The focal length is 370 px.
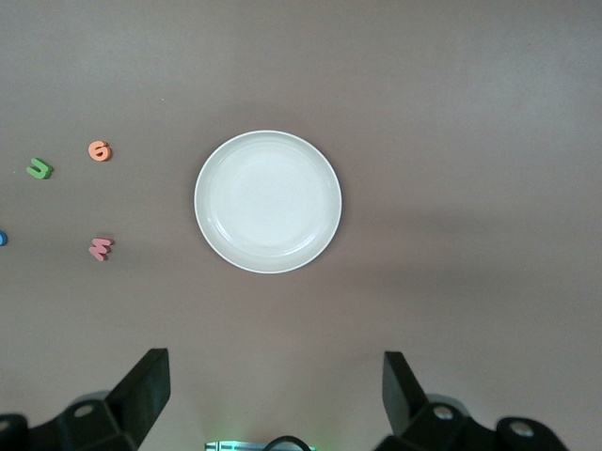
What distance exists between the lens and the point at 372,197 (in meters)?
0.518

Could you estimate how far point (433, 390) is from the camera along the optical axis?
611 mm

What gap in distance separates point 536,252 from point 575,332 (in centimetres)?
16.4

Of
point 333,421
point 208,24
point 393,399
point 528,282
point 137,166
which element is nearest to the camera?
point 393,399

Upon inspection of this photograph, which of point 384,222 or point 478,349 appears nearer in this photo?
point 384,222

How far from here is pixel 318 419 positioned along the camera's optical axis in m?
0.626

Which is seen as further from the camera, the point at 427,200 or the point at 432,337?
the point at 432,337

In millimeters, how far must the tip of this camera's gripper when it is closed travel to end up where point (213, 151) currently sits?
387

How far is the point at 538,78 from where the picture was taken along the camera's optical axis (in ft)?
1.566

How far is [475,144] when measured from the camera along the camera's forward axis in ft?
1.640

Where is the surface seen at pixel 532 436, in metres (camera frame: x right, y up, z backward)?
(0.059, -0.054, -0.092)

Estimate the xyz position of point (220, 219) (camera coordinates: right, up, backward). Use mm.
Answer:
(-117, 11, -516)

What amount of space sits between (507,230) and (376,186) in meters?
0.209

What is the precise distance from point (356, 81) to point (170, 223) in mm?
323

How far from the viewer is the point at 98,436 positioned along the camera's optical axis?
0.312ft

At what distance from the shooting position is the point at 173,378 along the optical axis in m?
0.599

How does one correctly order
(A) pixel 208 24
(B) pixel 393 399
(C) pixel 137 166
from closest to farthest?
(B) pixel 393 399 → (A) pixel 208 24 → (C) pixel 137 166

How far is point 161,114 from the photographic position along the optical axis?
482mm

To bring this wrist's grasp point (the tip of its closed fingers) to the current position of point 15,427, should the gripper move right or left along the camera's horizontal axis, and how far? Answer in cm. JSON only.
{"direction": "left", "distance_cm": 6.8}

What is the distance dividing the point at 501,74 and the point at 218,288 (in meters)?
0.496

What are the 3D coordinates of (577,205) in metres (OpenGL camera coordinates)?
(0.400, 0.032, -0.526)

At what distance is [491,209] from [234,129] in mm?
382

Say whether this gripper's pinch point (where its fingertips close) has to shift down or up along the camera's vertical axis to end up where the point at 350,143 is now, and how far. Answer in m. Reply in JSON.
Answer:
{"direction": "up", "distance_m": 0.174}

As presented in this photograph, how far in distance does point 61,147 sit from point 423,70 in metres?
0.495

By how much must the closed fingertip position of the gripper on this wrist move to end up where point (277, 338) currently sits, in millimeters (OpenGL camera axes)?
(-30, -119, -416)

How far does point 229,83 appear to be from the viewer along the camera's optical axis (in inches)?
18.60

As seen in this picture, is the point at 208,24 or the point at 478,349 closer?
the point at 208,24
